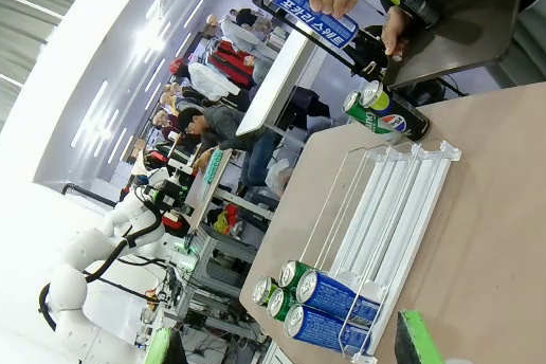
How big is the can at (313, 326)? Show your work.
Real size ≈ 12.9 cm
Opposite edges: (285, 317), (363, 343)
Apparent size = √((363 − 285)² + (343 − 317)²) = 82 px
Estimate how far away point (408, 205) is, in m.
0.650
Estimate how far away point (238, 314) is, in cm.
284.0
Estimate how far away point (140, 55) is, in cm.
385.3
